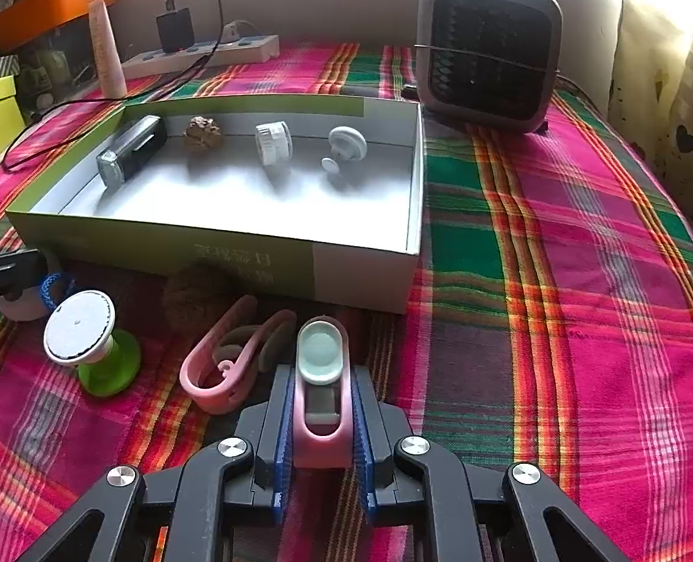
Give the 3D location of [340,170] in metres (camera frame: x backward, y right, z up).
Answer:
(-0.220, -0.003, 0.069)

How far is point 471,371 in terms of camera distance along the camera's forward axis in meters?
0.135

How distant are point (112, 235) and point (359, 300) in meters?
0.118

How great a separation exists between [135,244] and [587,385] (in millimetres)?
211

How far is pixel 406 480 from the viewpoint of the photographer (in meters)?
0.072

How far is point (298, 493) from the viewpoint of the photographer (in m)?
0.104

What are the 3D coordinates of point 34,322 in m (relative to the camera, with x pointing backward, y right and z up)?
(-0.142, -0.167, -0.022)

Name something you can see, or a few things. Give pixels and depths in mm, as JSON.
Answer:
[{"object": "box", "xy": [368, 276], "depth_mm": 135}, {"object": "pink clip", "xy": [322, 391], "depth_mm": 107}]

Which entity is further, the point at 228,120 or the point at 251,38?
the point at 251,38

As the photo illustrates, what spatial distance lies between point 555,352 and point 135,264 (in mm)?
201

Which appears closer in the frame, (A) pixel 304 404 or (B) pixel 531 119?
(A) pixel 304 404

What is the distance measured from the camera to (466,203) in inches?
8.02

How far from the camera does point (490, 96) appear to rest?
24.9cm

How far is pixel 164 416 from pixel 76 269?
0.371 ft

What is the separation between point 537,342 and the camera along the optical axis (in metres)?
0.143

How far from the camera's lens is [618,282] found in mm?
166

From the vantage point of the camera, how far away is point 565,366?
134 millimetres

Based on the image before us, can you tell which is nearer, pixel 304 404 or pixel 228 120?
pixel 304 404
